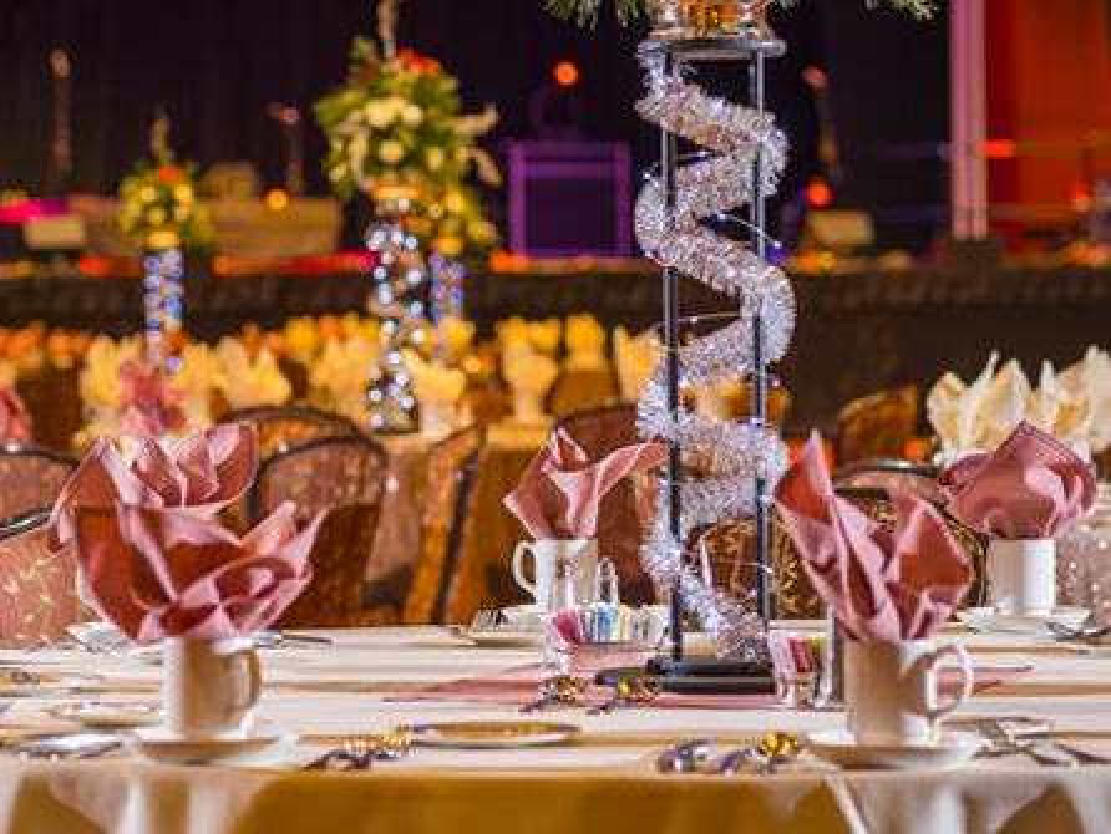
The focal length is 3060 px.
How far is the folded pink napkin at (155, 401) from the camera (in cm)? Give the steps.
Edges: (136, 356), (136, 438)
Real size ≈ 19.2 cm
Size in the image = 438 - 356 = 82 px
Distance = focal length × real size / size in the image = 3060 × 19.2 / 82 = 716.5 cm
